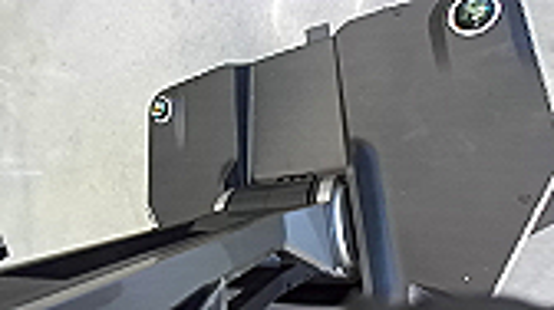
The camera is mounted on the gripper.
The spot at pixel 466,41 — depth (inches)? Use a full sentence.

The z-distance from the camera to the spot at pixel 466,41 is 14.7 inches.

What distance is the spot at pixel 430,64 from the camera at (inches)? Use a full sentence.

The depth at the spot at pixel 430,64 is 15.3 inches.

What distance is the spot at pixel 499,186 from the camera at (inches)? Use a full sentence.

The estimated depth of the spot at pixel 499,186 from the camera is 13.3 inches.

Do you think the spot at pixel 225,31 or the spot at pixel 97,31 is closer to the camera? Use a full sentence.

Between the spot at pixel 225,31 and the spot at pixel 97,31, the one closer to the camera is the spot at pixel 225,31.

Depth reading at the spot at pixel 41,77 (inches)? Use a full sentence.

The distance from the camera to the spot at pixel 41,77 comes out to 48.9 inches.

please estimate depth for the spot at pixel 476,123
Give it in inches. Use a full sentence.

The spot at pixel 476,123 sits 14.1 inches from the camera.

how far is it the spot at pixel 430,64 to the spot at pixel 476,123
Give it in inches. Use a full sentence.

Between the spot at pixel 430,64 and the spot at pixel 476,123, the distance is 3.8 inches.

